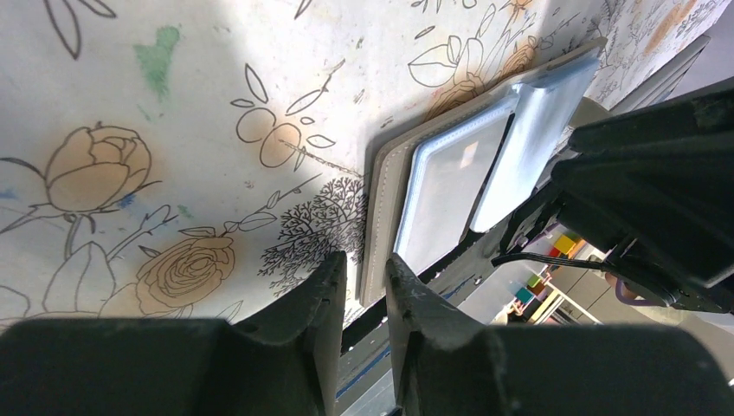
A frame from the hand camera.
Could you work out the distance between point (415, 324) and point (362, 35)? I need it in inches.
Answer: About 2.7 inches.
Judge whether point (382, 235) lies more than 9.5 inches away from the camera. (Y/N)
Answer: N
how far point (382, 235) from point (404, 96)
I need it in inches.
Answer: Roughly 2.2 inches in a straight line.
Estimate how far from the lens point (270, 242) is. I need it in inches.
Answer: It's 4.5 inches away.
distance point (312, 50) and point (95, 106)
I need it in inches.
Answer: About 1.7 inches, straight-line.
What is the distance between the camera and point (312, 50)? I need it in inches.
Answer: The camera is 3.3 inches from point (312, 50).
